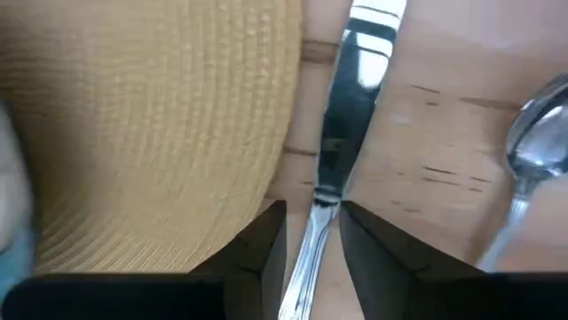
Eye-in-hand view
Q: To crop the knife at pixel x=342, y=133 out of this picture while leaving the spoon at pixel x=533, y=156 in, which edge, left or right, should the crop come from?
A: left
Q: Seen from the wrist camera, if the arm fetches the spoon at pixel x=533, y=156 and brings it back to the gripper's starting point, is the trip back a move to the left?
A: yes
